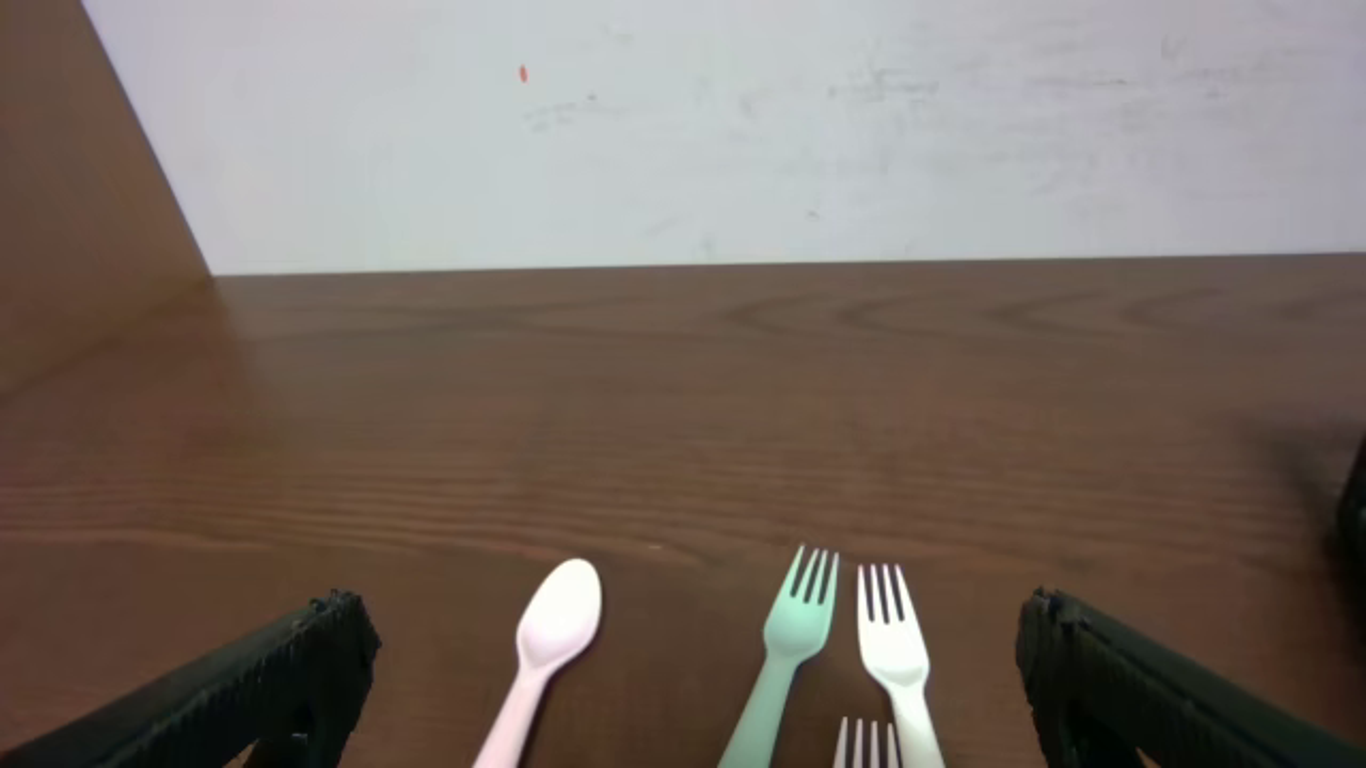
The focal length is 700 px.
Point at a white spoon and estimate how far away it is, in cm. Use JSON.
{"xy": [558, 628], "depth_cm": 29.1}
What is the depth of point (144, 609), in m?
0.321
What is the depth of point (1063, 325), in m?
0.489
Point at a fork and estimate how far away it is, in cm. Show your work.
Location: (893, 651)
Opposite edges: (872, 673), (926, 660)
Size in the image = sqrt((926 - 872)**2 + (673 - 660)**2) = 56 px
Actual size ~ 2.2 cm
Distance = focal length * actual size / size in the image = 700 * 2.2 / 56 = 27.5 cm
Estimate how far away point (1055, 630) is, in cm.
8.5
